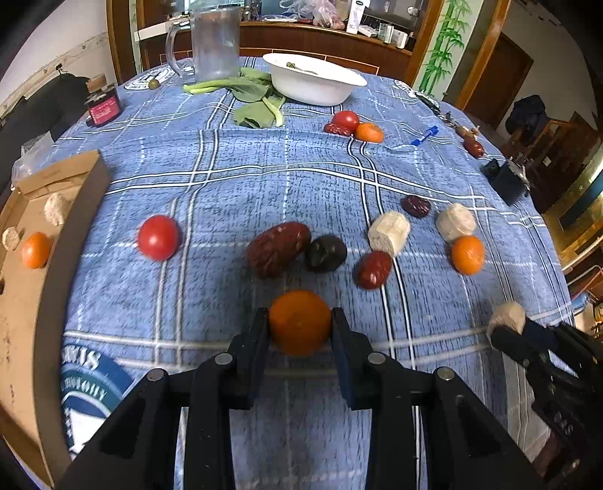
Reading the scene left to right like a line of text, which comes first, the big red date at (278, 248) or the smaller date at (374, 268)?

The big red date.

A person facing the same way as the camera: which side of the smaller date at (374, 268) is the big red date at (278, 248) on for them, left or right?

Left.

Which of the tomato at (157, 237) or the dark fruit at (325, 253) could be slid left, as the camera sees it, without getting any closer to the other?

The tomato.

